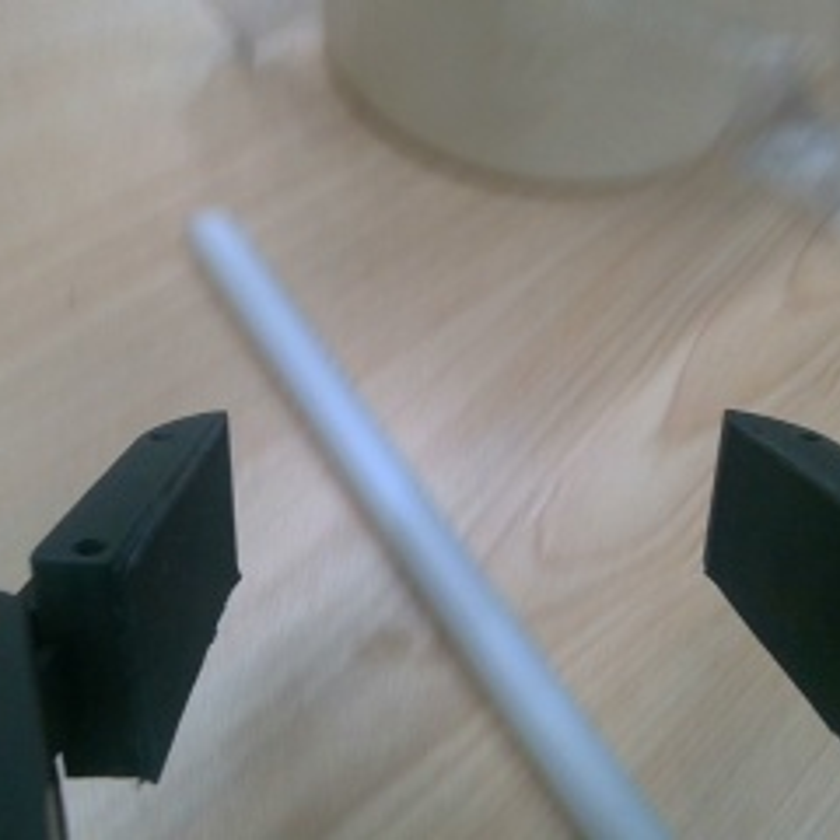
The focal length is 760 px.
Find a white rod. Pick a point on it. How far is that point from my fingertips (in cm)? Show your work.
Where the fingertips would meet: at (457, 470), depth ≈ 11.4 cm
White rod: at (568, 754), depth ≈ 14.0 cm
Forward = object depth − fingertip depth = 14.0 − 11.4 = 2.6 cm
Right of the fingertips ≈ 2.3 cm
Down from the fingertips ≈ 5.4 cm
Total distance = √(forward² + right² + down²) = √(2.6² + 2.3² + 5.4²) = 6.4 cm
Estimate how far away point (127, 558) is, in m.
0.068
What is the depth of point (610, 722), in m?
0.145
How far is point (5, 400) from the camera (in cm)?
16.6
